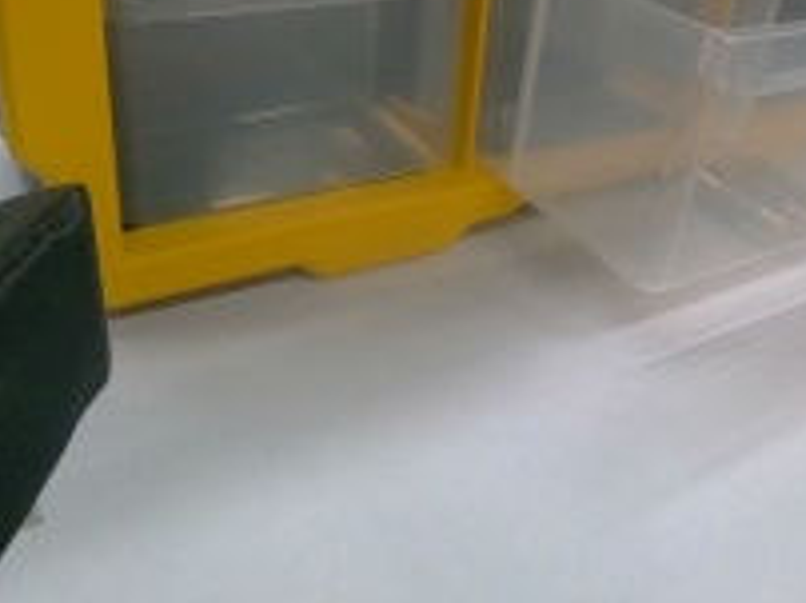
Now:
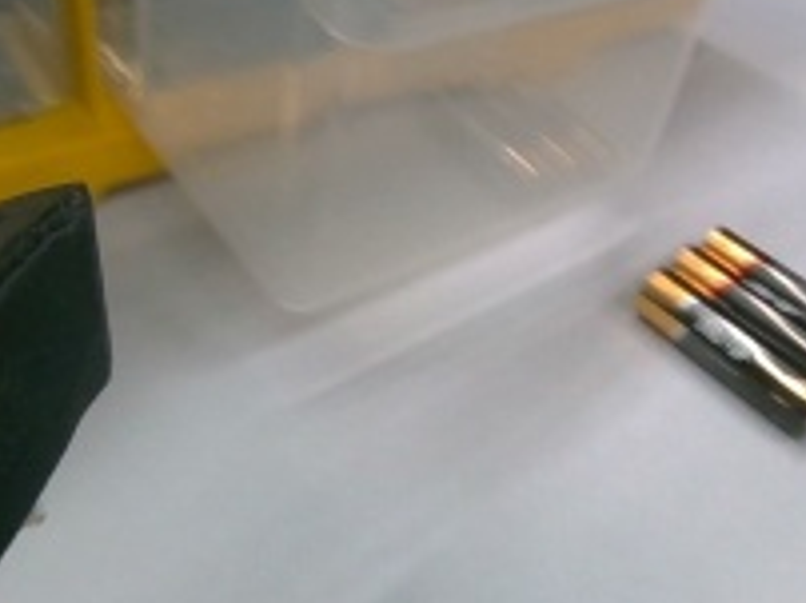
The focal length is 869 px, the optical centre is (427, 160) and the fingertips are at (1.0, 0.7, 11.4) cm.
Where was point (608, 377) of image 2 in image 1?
out of view
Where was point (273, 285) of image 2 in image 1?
[635, 276]
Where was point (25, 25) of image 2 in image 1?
[403, 112]
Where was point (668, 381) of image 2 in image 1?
out of view
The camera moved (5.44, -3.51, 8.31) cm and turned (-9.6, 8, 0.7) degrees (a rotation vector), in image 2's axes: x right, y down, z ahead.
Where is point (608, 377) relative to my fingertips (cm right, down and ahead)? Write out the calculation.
In image 1: out of view, so can't triangulate
Depth: about 20.3 cm
Right of the camera = (x - centre x) * depth / focal length = (608 - 427) * 20.3 / 869 = 4.2 cm
Down from the camera = (y - centre y) * depth / focal length = (377 - 160) * 20.3 / 869 = 5.1 cm
Offset = (right, down, depth) - fingertips = (4.2, 5.1, 20.3) - (1.0, 0.7, 11.4) = (3.2, 4.4, 8.9) cm
Would the fingertips close on that exact spot? no
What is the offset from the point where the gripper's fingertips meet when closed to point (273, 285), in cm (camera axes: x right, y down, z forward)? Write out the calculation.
In image 1: (635, 276)
Lens distortion: small
With the camera's turn undone = (635, 276) rotated by (9.6, -8, -0.7) degrees = (509, 127)
Shift in x = 509 - 273 = 236 px
Pixels from centre = 509 - 427 = 82 px
Depth = (focal length * move right - pixels from centre * move ahead) / shift = (869 * 5.44 - 82 * 8.31) / 236 = (4727.36 - 681.42) / 236 = 4045.94 / 236 = 17.1 cm
Right of the camera = (x - centre x) * depth / focal length = (273 - 427) * 17.1 / 869 = -3.0 cm
Down from the camera = (y - centre y) * depth / focal length = (285 - 160) * 17.1 / 869 = 2.5 cm
Offset = (right, down, depth) - fingertips = (-3.0, 2.5, 17.1) - (1.0, 0.7, 11.4) = (-4.0, 1.8, 5.7) cm
Would the fingertips close on that exact spot? no
